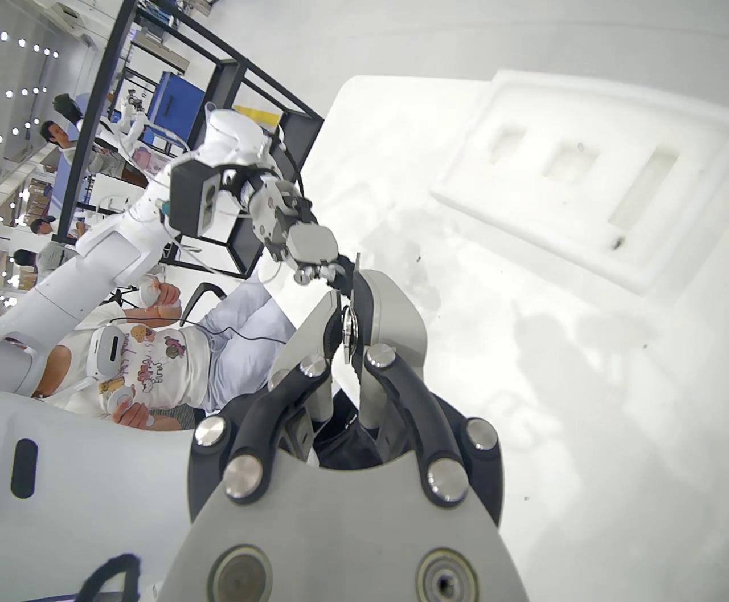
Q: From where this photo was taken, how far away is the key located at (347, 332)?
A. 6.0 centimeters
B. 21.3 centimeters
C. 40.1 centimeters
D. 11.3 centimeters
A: D. 11.3 centimeters
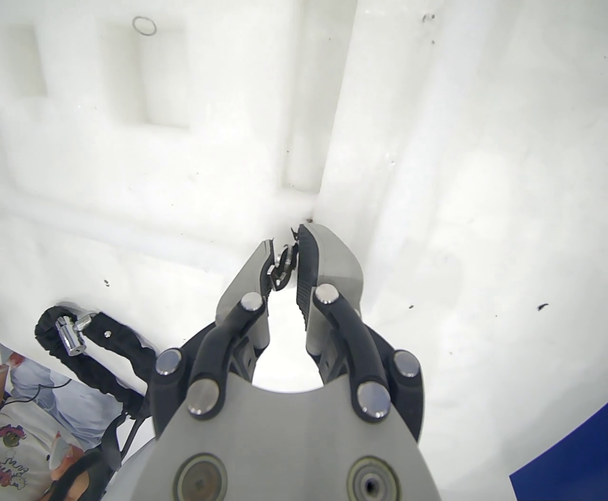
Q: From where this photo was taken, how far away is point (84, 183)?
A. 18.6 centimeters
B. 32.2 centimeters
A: A. 18.6 centimeters
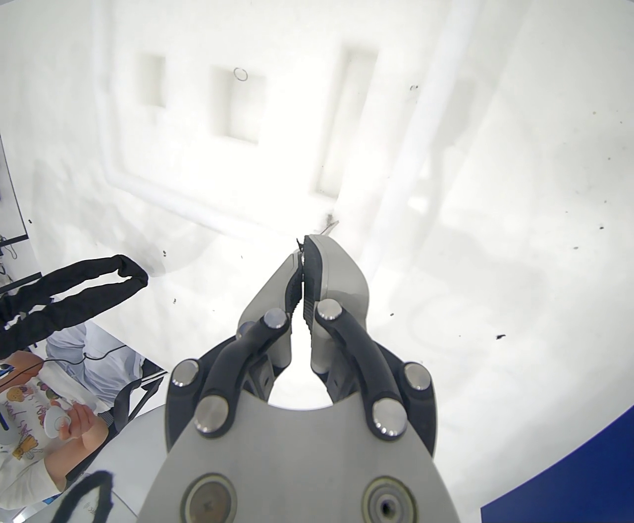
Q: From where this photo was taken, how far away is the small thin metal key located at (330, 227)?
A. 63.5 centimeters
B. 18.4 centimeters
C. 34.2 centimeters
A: B. 18.4 centimeters
